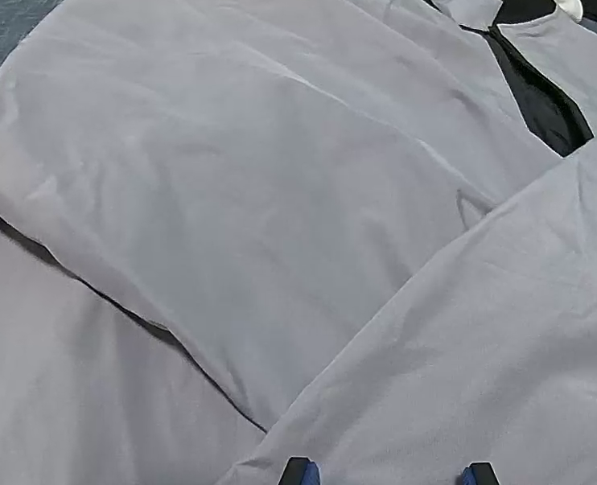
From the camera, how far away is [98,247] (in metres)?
0.131

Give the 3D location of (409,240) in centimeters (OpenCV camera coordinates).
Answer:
(3.5, -0.1, 15.6)

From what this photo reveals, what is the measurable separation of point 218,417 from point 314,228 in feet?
0.210

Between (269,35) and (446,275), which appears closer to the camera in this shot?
(446,275)

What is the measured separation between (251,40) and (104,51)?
0.064 meters

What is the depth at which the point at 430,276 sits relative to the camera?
0.143 m

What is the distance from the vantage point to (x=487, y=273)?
0.484 ft

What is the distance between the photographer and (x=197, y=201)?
147 mm

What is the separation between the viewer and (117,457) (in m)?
0.105

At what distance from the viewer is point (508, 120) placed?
0.211 metres

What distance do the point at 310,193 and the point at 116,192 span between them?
2.41 inches

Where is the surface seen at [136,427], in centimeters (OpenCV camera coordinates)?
(-4.1, 4.3, 11.1)

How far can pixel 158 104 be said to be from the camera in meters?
0.169

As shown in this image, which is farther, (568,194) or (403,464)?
(568,194)

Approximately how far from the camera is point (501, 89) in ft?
0.828

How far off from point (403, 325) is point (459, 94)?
131 millimetres

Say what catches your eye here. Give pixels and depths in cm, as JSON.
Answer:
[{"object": "smooth lilac shirt", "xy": [243, 131], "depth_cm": 16.7}]

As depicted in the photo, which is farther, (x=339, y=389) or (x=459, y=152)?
(x=459, y=152)
